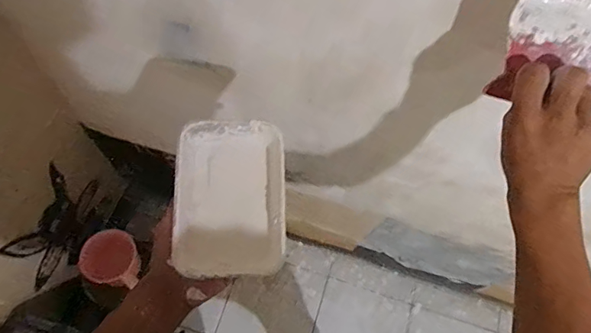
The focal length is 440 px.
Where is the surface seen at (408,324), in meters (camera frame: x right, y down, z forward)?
(0.370, 0.514, 1.426)

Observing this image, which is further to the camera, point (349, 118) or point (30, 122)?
point (30, 122)

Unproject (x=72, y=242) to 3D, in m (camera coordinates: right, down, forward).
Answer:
(-0.622, 0.212, 1.223)

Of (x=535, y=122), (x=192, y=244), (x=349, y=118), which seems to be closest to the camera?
(x=535, y=122)

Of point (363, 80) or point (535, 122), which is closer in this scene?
point (535, 122)

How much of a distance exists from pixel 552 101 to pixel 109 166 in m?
1.14

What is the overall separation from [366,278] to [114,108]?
958mm

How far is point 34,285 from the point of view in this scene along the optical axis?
1089mm

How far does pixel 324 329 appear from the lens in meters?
1.41

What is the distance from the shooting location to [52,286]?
45.22 inches

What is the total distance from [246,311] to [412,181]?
0.82 metres

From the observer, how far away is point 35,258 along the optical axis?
42.09 inches

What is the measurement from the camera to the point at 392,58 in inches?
21.41

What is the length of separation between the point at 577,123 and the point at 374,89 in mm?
291

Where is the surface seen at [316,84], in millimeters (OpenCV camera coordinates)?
(32, -123, 657)

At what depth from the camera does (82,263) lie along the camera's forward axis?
1.15 metres

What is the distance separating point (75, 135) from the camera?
3.557 feet

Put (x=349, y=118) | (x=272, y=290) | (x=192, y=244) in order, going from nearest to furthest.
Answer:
(x=192, y=244) < (x=349, y=118) < (x=272, y=290)

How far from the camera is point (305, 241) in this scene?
60.46 inches

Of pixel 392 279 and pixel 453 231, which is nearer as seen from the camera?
pixel 453 231

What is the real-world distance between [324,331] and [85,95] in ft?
3.24

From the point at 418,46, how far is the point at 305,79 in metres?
0.20

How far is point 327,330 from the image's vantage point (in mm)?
1409
